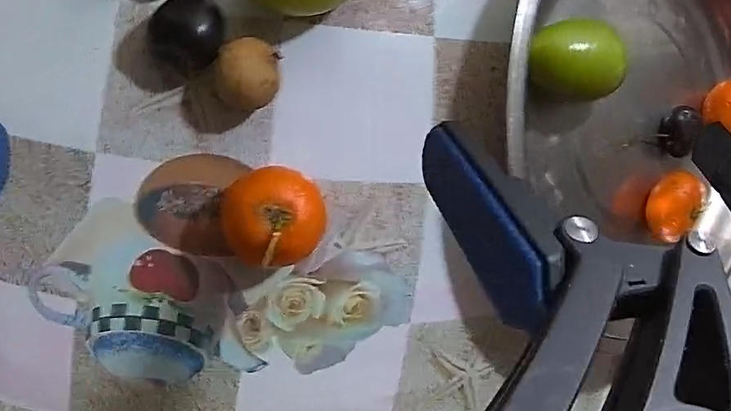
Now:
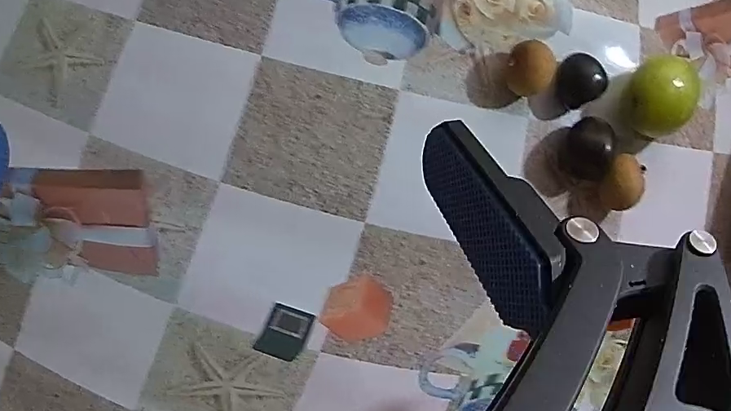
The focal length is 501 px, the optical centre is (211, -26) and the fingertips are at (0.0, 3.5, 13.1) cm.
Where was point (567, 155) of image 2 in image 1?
[155, 41]
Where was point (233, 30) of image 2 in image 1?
out of view
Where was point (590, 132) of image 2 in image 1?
[172, 11]
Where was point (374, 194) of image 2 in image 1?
out of view
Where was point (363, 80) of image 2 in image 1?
out of view
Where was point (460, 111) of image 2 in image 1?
out of view
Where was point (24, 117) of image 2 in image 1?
out of view
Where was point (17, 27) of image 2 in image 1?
out of view
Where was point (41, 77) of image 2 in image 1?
out of view
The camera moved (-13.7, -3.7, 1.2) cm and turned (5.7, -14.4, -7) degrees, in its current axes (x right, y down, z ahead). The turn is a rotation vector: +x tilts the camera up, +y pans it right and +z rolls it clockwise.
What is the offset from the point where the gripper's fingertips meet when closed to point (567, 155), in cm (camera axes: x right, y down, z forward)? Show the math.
Match in image 1: (155, 41)
Lens distortion: too large to triangulate
Estimated depth ≈ 16.9 cm
Right of the camera ≈ 15.7 cm
Down from the camera ≈ 8.0 cm
From the fingertips = (right, down, depth) − fingertips = (15.7, 8.0, 16.9) − (0.0, 3.5, 13.1) = (15.7, 4.5, 3.8) cm
Between the fingers? no
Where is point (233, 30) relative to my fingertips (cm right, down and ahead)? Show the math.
Match in image 1: out of view, so can't triangulate
Estimated depth ≈ 24.0 cm
Right of the camera = (x − centre x) × depth ÷ focal length = (233 − 211) × 24.0 ÷ 501 = 1.1 cm
Down from the camera = (y − centre y) × depth ÷ focal length = (30 − (-26)) × 24.0 ÷ 501 = 2.7 cm
From the fingertips = (right, down, depth) − fingertips = (1.1, 2.7, 24.0) − (0.0, 3.5, 13.1) = (1.1, -0.8, 10.9) cm
Between the fingers? no
